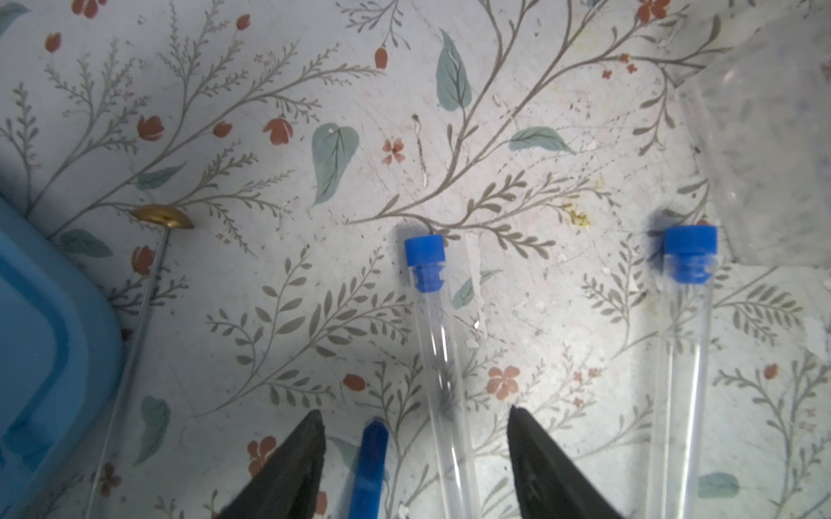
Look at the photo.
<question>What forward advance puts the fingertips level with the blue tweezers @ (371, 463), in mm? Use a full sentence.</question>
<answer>The blue tweezers @ (371, 463) lies ahead of the gripper tips, along the gripper axis, by 9 mm.</answer>
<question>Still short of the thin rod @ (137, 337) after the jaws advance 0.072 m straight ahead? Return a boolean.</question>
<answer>False</answer>
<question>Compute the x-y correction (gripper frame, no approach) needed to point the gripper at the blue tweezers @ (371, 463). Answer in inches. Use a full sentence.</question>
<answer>The gripper should go 0.7 in to the left and 1.3 in down.</answer>
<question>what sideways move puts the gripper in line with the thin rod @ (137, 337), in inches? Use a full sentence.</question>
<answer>To line the gripper up with the thin rod @ (137, 337), it needs to move 4.5 in to the left.</answer>
